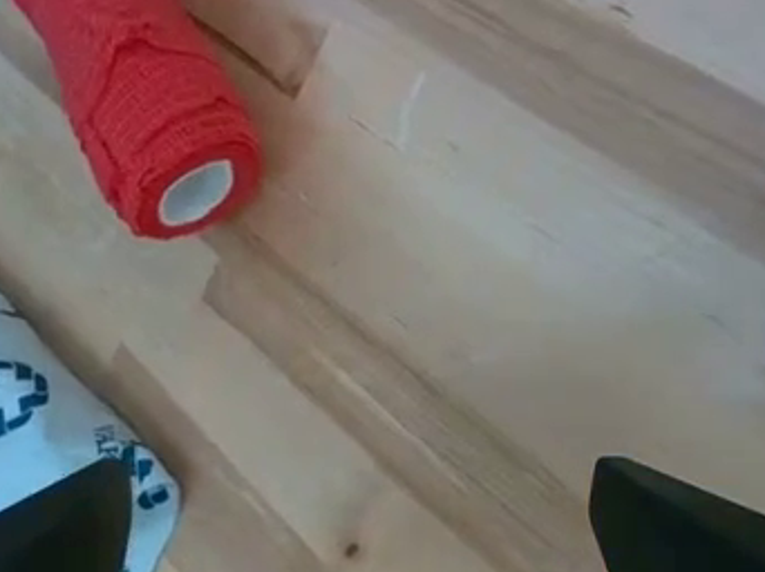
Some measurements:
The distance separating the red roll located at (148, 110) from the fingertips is 96 mm.
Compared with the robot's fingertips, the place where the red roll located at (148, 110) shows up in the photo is higher.
